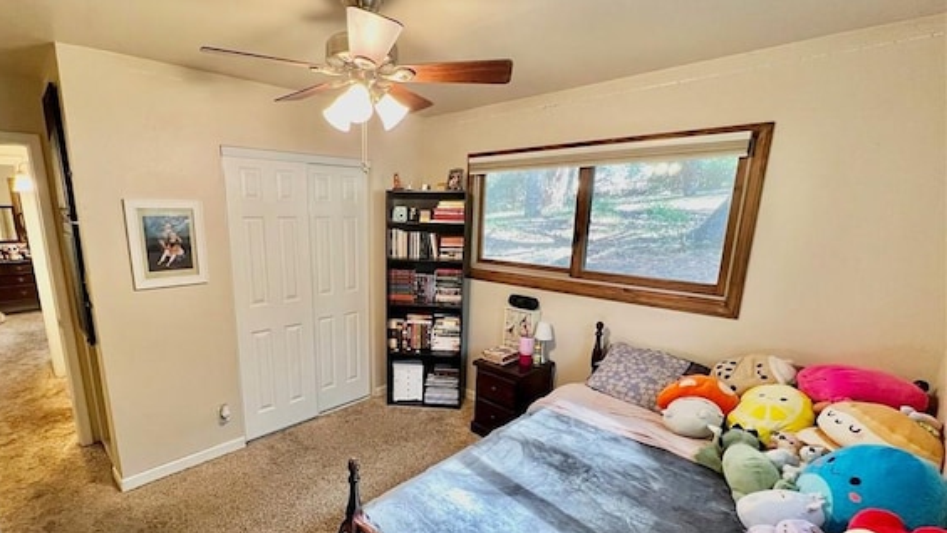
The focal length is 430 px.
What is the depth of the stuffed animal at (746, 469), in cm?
168.7
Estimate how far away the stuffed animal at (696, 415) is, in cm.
208.4
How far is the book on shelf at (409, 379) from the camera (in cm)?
368.0
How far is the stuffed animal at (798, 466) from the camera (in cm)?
169.1
